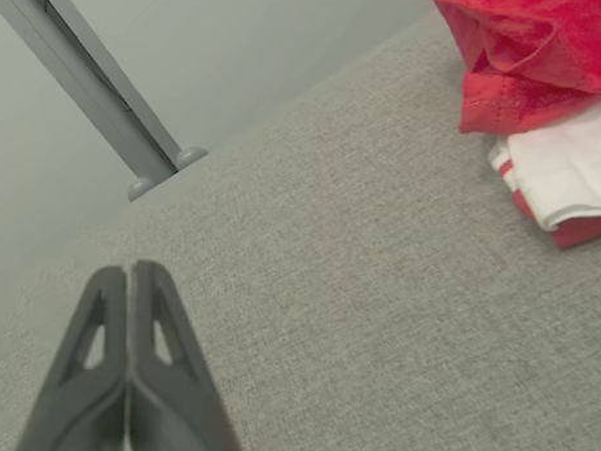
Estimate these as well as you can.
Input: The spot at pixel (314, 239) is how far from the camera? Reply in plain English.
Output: I'd say 28 centimeters.
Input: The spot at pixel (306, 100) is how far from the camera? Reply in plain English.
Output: I'd say 41 centimeters.
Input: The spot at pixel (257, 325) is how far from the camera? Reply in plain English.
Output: I'd say 26 centimeters.
